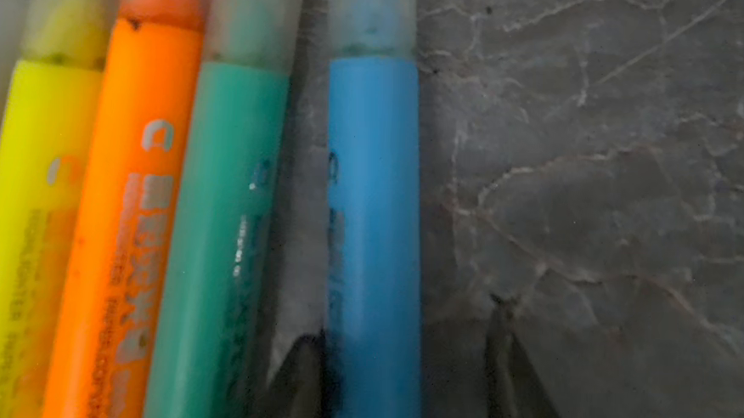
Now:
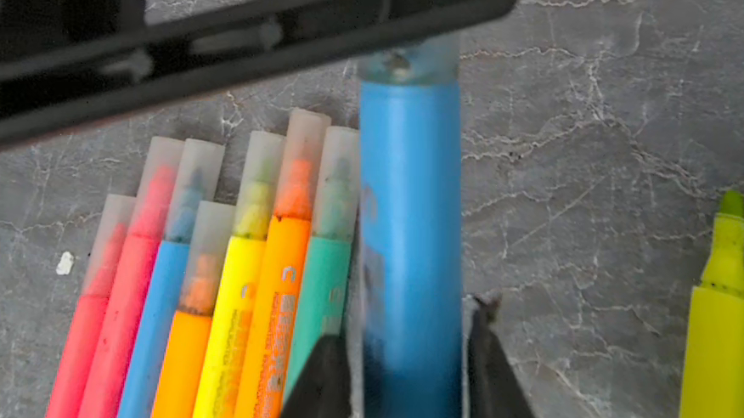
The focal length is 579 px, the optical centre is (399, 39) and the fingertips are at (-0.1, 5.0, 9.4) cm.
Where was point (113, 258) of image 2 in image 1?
out of view
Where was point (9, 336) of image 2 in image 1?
out of view
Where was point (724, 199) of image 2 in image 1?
out of view
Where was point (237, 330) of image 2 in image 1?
[41, 251]
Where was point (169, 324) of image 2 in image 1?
out of view
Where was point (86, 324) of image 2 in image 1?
out of view
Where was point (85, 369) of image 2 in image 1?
out of view
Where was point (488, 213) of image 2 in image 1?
[554, 28]
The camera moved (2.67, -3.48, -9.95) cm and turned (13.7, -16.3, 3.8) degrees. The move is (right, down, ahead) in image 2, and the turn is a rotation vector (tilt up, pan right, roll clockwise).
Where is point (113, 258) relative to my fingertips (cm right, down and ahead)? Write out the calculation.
In image 1: out of view, so can't triangulate
Depth by eye ≈ 21.8 cm
Right of the camera ≈ -10.9 cm
Down from the camera ≈ 7.8 cm
Offset = (right, down, depth) - fingertips = (-10.9, 7.8, 21.8) - (-0.1, 5.0, 9.4) = (-10.8, 2.8, 12.4) cm
If I closed now, would that point be between the fingertips? no
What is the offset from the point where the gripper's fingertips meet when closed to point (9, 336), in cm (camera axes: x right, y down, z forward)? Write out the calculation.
In image 1: out of view, so can't triangulate
Depth by eye ≈ 23.7 cm
Right of the camera ≈ -16.1 cm
Down from the camera ≈ 11.4 cm
Offset = (right, down, depth) - fingertips = (-16.1, 11.4, 23.7) - (-0.1, 5.0, 9.4) = (-16.0, 6.4, 14.3) cm
If I closed now, would that point be between the fingertips? no
